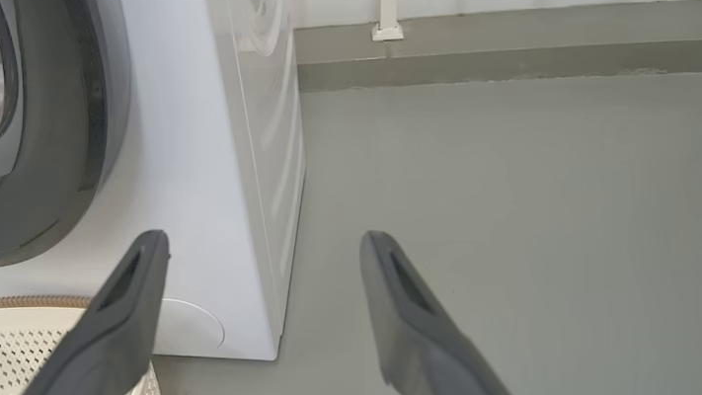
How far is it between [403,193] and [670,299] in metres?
0.397

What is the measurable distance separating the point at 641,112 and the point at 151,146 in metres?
1.034

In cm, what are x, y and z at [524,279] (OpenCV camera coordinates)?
(23.7, 11.7, 73.4)

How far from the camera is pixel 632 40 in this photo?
1198mm

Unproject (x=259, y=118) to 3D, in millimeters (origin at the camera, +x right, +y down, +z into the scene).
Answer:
(-93, -80, 482)

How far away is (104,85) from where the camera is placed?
0.307 m

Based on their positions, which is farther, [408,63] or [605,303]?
[408,63]

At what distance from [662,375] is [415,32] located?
97.8 cm

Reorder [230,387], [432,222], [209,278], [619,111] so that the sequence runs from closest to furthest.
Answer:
[209,278], [230,387], [432,222], [619,111]

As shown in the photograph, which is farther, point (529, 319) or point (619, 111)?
point (619, 111)

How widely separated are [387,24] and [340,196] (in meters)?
0.600

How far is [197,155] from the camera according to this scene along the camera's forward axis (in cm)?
39.6

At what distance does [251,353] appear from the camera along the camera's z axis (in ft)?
1.878

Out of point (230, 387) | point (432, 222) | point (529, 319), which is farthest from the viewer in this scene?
point (432, 222)

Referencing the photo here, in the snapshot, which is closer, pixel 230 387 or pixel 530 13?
pixel 230 387

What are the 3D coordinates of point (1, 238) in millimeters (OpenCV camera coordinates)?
(-323, 38, 392)

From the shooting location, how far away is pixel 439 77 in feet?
4.026

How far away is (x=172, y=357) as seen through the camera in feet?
1.984

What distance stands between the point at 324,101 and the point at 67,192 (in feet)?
2.893

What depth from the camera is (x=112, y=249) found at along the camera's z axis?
1.524ft

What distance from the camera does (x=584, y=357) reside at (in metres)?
0.632

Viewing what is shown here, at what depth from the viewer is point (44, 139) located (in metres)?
0.330

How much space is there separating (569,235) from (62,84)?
0.739m
